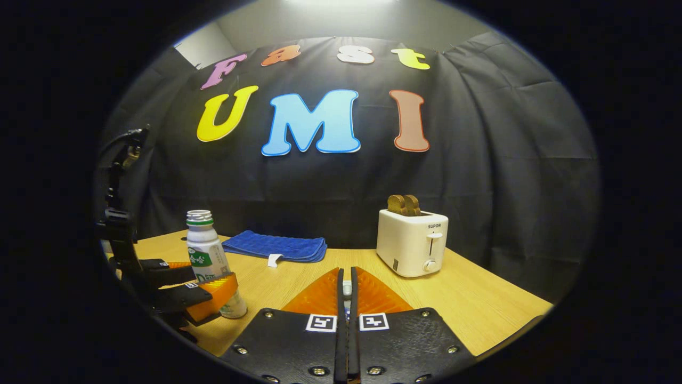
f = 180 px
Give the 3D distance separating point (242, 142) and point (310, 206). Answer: Best guess: 404 mm.
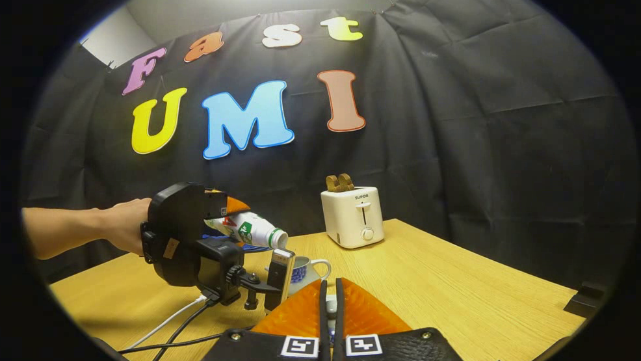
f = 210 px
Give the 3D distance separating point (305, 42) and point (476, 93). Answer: Best guess: 812 mm.
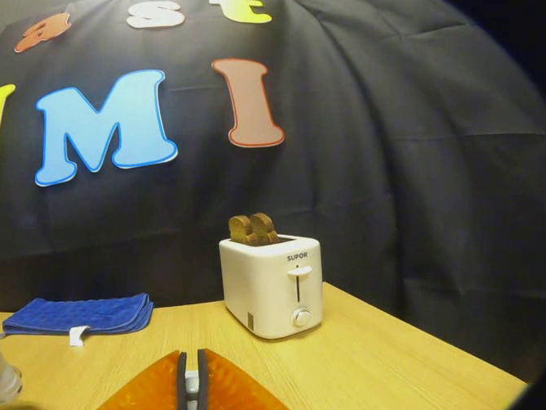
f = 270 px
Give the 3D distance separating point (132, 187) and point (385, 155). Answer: Best guess: 627 mm.
